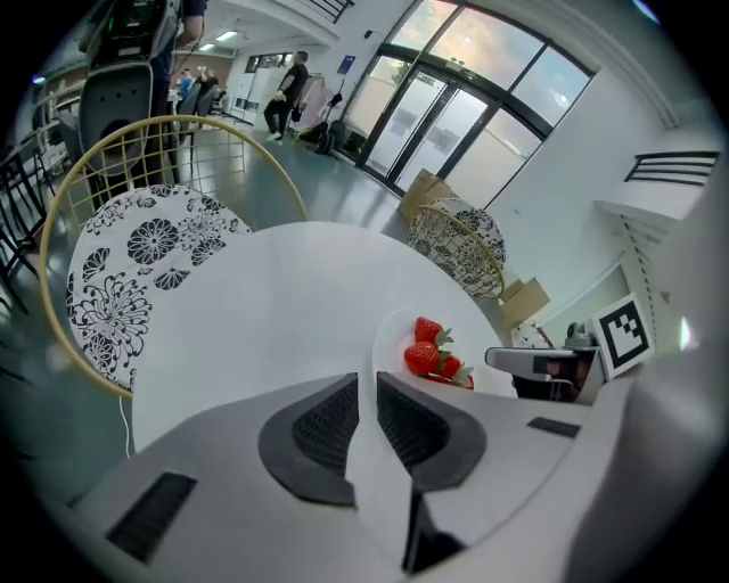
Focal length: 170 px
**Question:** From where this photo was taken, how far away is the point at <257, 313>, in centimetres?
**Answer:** about 13.3cm

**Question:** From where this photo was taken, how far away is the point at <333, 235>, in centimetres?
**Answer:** about 24.6cm

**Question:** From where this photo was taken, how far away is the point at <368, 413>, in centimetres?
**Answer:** about 12.8cm

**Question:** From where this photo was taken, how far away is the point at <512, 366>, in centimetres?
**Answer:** about 15.8cm

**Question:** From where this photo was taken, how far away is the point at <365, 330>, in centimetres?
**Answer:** about 17.9cm

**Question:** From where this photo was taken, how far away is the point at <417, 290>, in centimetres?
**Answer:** about 26.6cm

